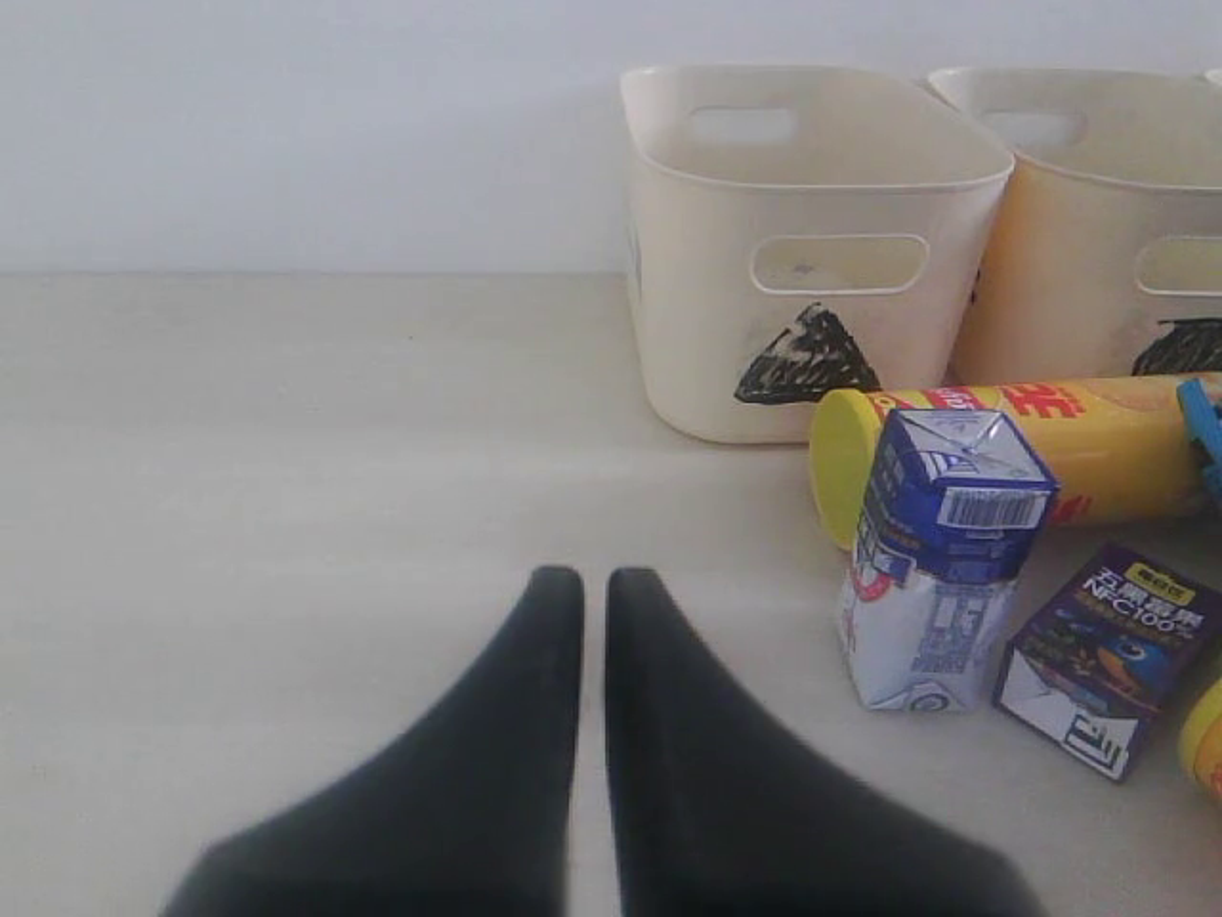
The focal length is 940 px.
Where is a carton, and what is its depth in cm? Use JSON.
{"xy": [942, 554], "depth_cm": 30.8}
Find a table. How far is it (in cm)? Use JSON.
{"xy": [287, 497], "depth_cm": 46.3}
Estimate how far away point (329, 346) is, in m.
0.593
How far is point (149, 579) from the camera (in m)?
0.412
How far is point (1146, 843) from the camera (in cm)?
31.0
